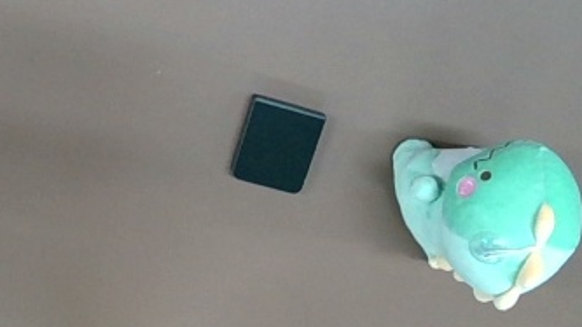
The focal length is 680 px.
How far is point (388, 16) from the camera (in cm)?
62.6
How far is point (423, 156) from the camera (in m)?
0.619
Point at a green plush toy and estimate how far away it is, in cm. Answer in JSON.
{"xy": [491, 214], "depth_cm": 50.8}
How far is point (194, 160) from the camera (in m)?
0.670
